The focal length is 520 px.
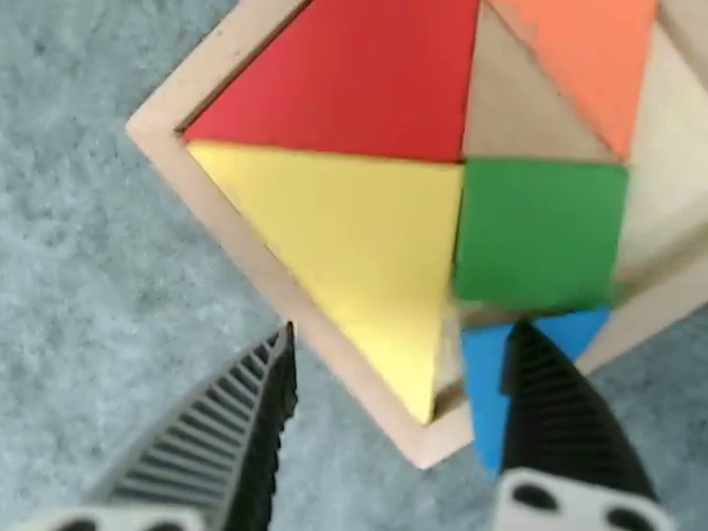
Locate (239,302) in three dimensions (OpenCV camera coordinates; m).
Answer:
(-0.030, 0.010, 0.137)

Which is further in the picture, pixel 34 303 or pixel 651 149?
pixel 34 303

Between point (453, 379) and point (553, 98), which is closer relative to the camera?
point (553, 98)

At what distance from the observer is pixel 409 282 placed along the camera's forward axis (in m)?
0.13

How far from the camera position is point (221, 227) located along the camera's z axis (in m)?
0.13

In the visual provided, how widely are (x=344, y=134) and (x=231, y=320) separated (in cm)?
5.7

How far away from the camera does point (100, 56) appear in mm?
125

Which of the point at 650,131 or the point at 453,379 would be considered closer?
the point at 650,131

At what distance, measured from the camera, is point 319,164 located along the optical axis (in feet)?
0.41

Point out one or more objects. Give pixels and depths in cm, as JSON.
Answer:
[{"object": "square wooden tray", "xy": [168, 147], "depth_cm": 12.7}]

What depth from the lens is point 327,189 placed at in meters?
0.13

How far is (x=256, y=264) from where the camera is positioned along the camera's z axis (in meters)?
0.13

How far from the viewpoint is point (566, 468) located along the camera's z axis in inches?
3.24

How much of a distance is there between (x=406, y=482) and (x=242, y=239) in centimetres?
8.1

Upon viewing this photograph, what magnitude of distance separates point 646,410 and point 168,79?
0.459 feet

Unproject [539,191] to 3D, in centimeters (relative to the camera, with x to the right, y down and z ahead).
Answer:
(4.2, -1.7, 11.9)

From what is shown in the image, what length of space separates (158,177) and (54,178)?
0.03 meters

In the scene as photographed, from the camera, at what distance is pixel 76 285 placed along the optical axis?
0.14 m
